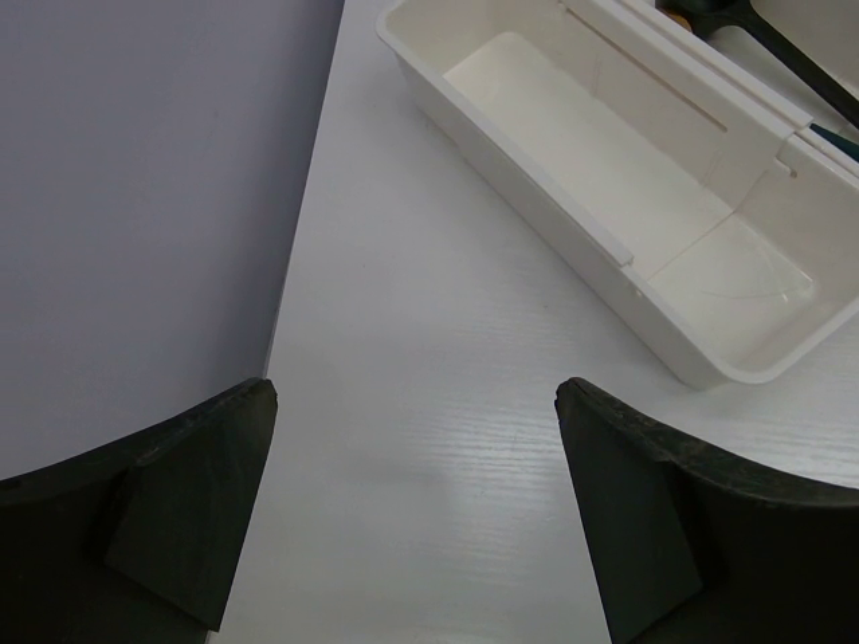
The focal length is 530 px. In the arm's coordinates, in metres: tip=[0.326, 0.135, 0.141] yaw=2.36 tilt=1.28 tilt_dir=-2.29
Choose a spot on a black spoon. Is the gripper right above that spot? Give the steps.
Black spoon: at (822, 81)
Spot straight below the gripper: (477, 454)
Gap right in the image ~ 0.191 m
Gap up in the image ~ 0.178 m
Image right, in the arm's axes = (cos(yaw), sin(yaw)) = (cos(2.36), sin(2.36)) = (-0.710, 0.704)
Image up, in the arm's axes = (-sin(yaw), cos(yaw)) = (-0.704, -0.710)
Move = gap right * image right + gap up * image up = 0.191 * (-0.710, 0.704) + 0.178 * (-0.704, -0.710) = (-0.261, 0.008) m
Goal = tip + move = (0.326, 0.135) + (-0.261, 0.008) = (0.065, 0.143) m
Length of the move = sqrt((-0.261)**2 + 0.008**2) = 0.261 m
Lined up (within 0.02 m)? 0.261 >= 0.02, so no
